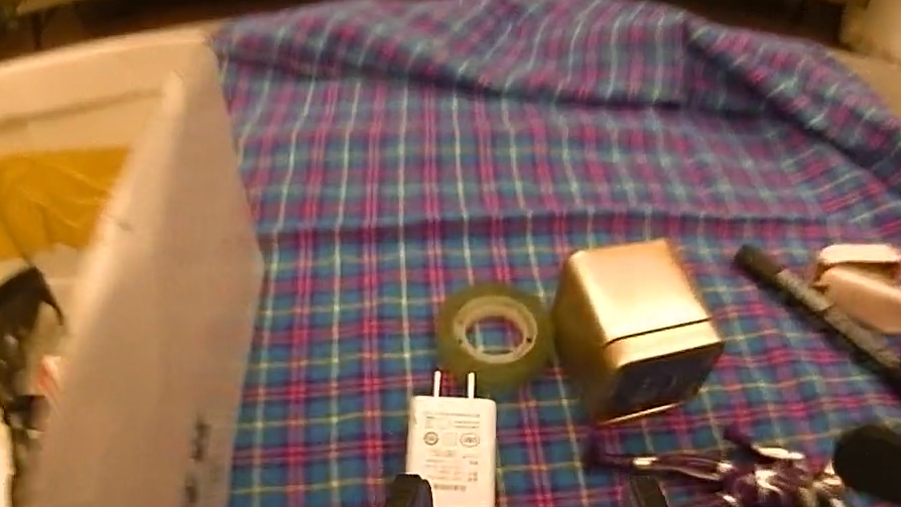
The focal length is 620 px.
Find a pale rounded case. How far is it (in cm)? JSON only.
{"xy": [865, 285], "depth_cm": 27.2}
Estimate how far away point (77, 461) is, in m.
0.095
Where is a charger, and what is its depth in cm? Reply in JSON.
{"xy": [454, 457], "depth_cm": 20.2}
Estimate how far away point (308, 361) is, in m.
0.240
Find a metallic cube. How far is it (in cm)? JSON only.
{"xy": [633, 321], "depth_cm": 21.1}
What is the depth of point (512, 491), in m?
0.219
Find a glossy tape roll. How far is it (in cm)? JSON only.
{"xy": [497, 331], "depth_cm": 25.9}
